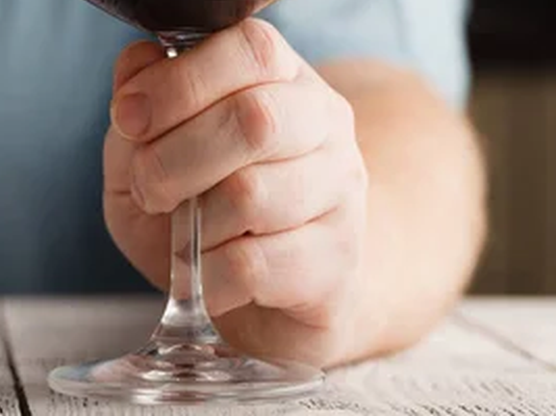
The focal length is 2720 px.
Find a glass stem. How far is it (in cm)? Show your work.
Pixel: (184, 267)
Edges: (180, 40), (186, 342)
Apparent span = sqrt((186 - 180)^2 + (342 - 40)^2) = 302 px
Real span: about 9.4 cm
Depth = focal length * real span / apparent span = 2720 * 9.4 / 302 = 84.7 cm
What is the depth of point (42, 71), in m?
1.333
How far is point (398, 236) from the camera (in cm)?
100.1
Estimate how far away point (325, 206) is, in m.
0.869
